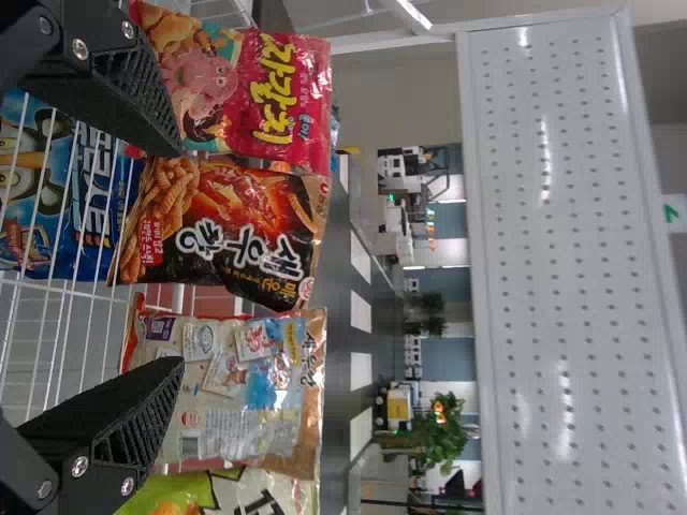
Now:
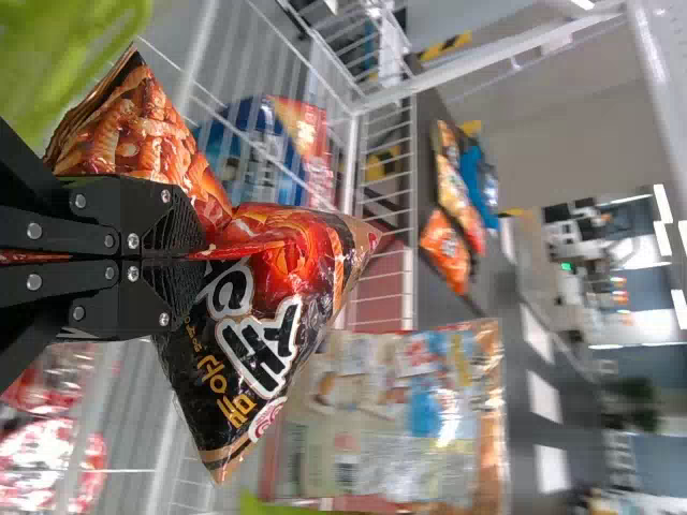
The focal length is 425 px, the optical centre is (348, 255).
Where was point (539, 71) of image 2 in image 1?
[388, 18]
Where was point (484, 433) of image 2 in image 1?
[308, 402]
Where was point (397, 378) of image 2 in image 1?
[239, 362]
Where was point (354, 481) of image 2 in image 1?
[198, 450]
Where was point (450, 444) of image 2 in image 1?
[280, 413]
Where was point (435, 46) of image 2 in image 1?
out of view
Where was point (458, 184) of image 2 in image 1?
hidden
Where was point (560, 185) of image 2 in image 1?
[394, 130]
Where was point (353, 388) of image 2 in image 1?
[198, 373]
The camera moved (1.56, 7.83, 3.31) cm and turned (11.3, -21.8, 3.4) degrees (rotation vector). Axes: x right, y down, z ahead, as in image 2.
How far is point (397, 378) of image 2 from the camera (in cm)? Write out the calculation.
Same point in image 1: (239, 362)
Lens distortion: small
Corrected for the turn = (239, 362) rotated by (-11.3, 21.8, -3.4) degrees = (411, 456)
Disparity in y = 456 − 378 = 78 px
Pixels from centre = 456 − 255 = 201 px
Depth = (focal length × move down − pixels from centre × move ahead) ÷ disparity = (425 × 7.83 − 201 × 3.31) ÷ 78 = (3327.75 − 665.31) ÷ 78 = 2662.44 ÷ 78 = 34.1 cm
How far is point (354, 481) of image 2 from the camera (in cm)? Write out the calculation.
Same point in image 1: (198, 450)
Lens distortion: small
Corrected for the turn = (198, 450) rotated by (-11.3, 21.8, -3.4) degrees = (374, 553)
Disparity in y = 553 − 481 = 72 px
Pixels from centre = 553 − 255 = 298 px
Depth = (focal length × move down − pixels from centre × move ahead) ÷ disparity = (425 × 7.83 − 298 × 3.31) ÷ 72 = (3327.75 − 986.38) ÷ 72 = 2341.37 ÷ 72 = 32.5 cm
